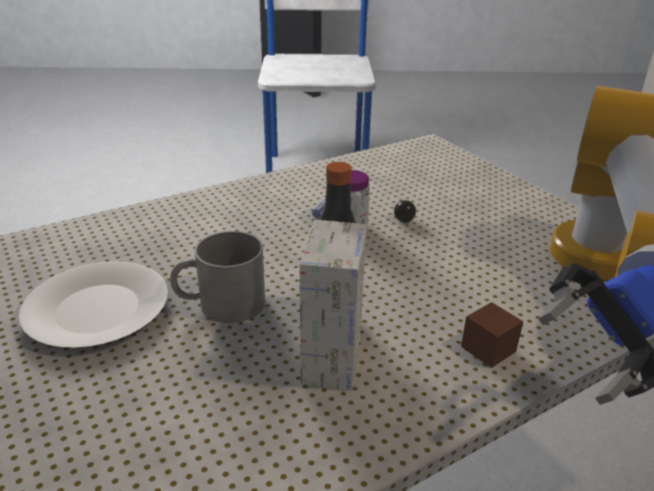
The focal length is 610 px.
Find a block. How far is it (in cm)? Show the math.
Location: (491, 334)
Edge pixels: (466, 319), (516, 350)
Apparent size = sqrt((516 - 466)^2 + (350 - 319)^2) = 59 px
Actual size ≈ 7.9 cm
Distance = focal length * actual size / apparent size = 610 * 7.9 / 59 = 81.7 cm
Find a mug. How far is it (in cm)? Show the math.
Location: (226, 284)
Edge pixels: (170, 279), (263, 275)
Apparent size = sqrt((263 - 170)^2 + (279 - 275)^2) = 93 px
Actual size ≈ 12.5 cm
Distance = focal length * actual size / apparent size = 610 * 12.5 / 93 = 82.0 cm
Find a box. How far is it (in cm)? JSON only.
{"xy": [331, 303], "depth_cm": 66.5}
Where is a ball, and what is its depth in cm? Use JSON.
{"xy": [405, 211], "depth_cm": 105.2}
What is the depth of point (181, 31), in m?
3.865
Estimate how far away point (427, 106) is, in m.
3.423
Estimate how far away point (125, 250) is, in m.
0.986
